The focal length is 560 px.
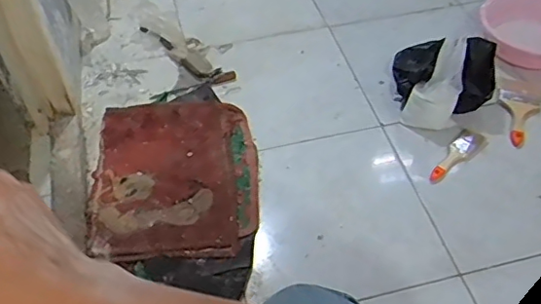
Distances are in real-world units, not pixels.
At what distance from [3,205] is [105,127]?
1075 mm

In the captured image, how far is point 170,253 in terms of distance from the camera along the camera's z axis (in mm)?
1066

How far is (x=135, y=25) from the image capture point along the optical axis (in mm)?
1563

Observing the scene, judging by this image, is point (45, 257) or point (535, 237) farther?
point (535, 237)

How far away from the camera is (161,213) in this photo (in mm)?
1115

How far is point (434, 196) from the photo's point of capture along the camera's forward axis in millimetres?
1140

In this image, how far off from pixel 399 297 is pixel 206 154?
50.4 cm

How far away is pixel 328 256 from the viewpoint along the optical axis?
106.9 cm

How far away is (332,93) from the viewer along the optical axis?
4.503 feet

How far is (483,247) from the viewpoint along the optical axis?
1.066m

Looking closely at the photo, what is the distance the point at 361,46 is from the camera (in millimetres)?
1471

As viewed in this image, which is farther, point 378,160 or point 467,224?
point 378,160

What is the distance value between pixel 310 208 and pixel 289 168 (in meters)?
0.124

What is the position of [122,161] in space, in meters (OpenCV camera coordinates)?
(-0.326, 0.020, 1.224)

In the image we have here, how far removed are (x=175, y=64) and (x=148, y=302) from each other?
1.219m

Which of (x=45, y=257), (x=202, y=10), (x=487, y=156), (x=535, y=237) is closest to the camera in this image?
(x=45, y=257)

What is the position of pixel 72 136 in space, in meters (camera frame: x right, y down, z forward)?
(-0.449, -0.034, 1.265)

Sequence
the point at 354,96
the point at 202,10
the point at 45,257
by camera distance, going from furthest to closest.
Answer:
the point at 202,10, the point at 354,96, the point at 45,257

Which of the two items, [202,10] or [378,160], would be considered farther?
[202,10]

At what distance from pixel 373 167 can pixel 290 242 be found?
260 mm

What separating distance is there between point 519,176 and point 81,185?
923 millimetres

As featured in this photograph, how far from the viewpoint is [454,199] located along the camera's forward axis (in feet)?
3.722

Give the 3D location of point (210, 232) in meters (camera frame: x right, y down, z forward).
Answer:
(-0.117, 0.157, 1.092)
